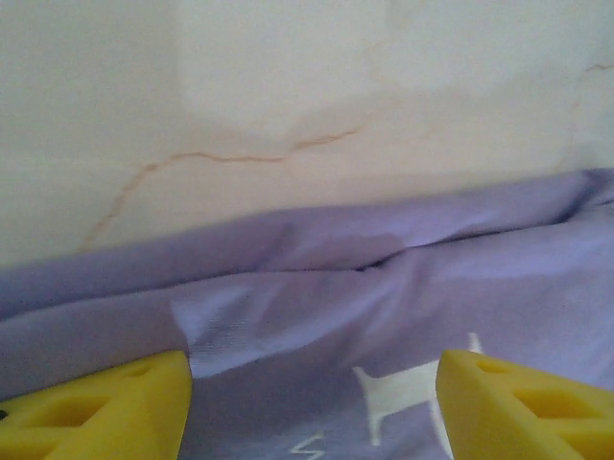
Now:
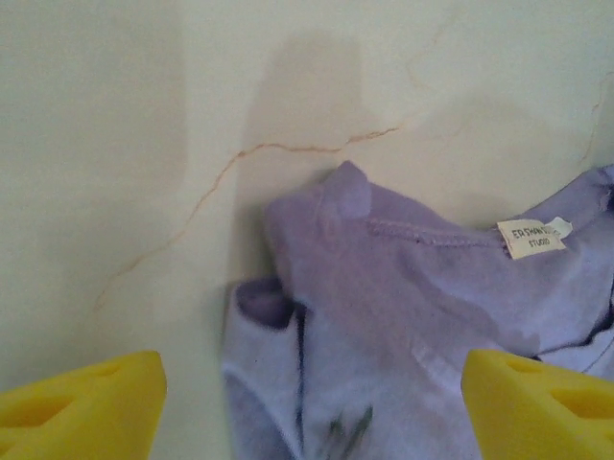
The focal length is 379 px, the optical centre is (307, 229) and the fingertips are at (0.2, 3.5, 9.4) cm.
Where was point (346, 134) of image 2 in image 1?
[292, 139]
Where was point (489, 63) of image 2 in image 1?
[460, 53]
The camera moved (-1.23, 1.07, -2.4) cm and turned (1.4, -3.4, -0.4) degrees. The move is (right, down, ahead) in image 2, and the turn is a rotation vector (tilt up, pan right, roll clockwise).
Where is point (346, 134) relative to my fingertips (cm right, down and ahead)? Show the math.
Match in image 1: (292, 139)
Lens distortion: small
With the camera's turn undone = (292, 139) rotated by (-1.4, 3.4, 0.4) degrees = (315, 149)
Shift in x = 315 - 346 = -31 px
Pixels from centre = 315 - 307 = 8 px
Depth = (focal length * move right - pixels from centre * move ahead) / shift = (379 * (-1.23) - 8 * (-2.4)) / (-31) = (-466.17 - (-19.2)) / (-31) = -446.97 / (-31) = 14.4 cm
Right of the camera = (x - centre x) * depth / focal length = (346 - 307) * 14.4 / 379 = 1.5 cm
Down from the camera = (y - centre y) * depth / focal length = (134 - 229) * 14.4 / 379 = -3.6 cm
Offset = (right, down, depth) - fingertips = (1.5, -3.6, 14.4) - (0.2, 3.5, 9.4) = (1.3, -7.1, 5.0) cm
Would closing now pinch that exact spot? no
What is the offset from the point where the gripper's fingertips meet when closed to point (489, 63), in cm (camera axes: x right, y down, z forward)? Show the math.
Match in image 1: (460, 53)
Lens distortion: small
With the camera's turn undone = (460, 53) rotated by (-1.4, 3.4, 0.4) degrees = (486, 61)
Shift in x = 486 - 489 = -3 px, too small to triangulate
Estimated depth: about 18.1 cm
Right of the camera = (x - centre x) * depth / focal length = (489 - 307) * 18.1 / 379 = 8.7 cm
Down from the camera = (y - centre y) * depth / focal length = (63 - 229) * 18.1 / 379 = -7.9 cm
Offset = (right, down, depth) - fingertips = (8.7, -7.9, 18.1) - (0.2, 3.5, 9.4) = (8.5, -11.4, 8.7) cm
Would closing now pinch that exact spot? no
